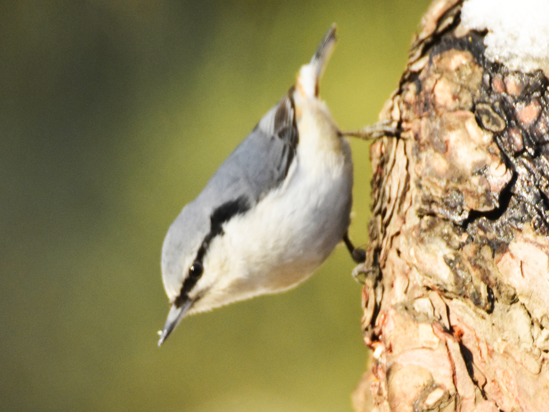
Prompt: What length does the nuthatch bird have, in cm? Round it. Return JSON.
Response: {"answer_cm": 13}

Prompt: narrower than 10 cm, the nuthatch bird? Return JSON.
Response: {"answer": true}

